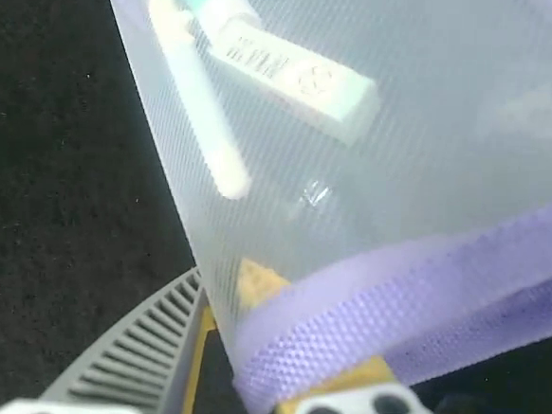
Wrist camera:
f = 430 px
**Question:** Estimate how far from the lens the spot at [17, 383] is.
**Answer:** I'd say 264mm.

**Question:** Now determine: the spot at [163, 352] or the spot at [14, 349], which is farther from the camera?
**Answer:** My answer is the spot at [14, 349].

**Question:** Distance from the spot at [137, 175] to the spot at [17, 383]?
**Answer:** I'd say 154mm.

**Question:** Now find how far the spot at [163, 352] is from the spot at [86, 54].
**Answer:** Roughly 188mm.

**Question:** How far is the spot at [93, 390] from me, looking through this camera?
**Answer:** I'd estimate 71mm.

